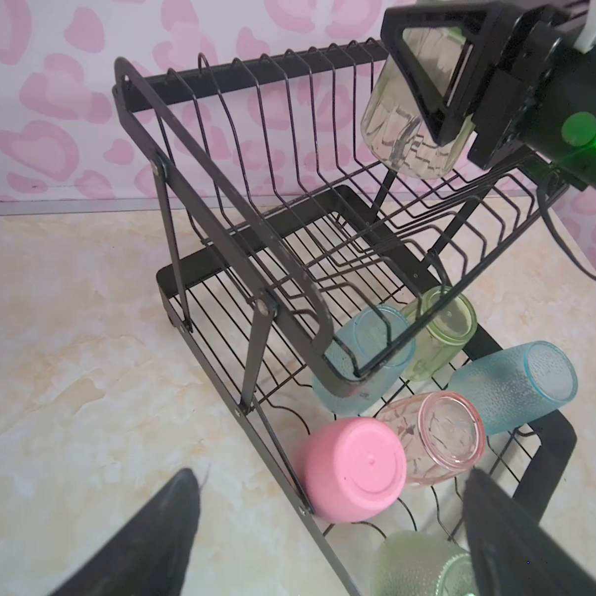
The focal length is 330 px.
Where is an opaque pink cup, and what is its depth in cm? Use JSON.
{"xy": [354, 469], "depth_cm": 23.9}
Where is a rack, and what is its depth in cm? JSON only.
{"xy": [552, 449], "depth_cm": 39.0}
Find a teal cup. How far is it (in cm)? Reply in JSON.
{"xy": [513, 382], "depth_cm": 32.1}
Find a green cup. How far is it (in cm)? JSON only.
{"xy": [411, 129], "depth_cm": 24.2}
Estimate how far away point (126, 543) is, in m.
0.067
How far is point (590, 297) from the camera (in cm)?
60.4
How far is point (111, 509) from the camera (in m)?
0.293
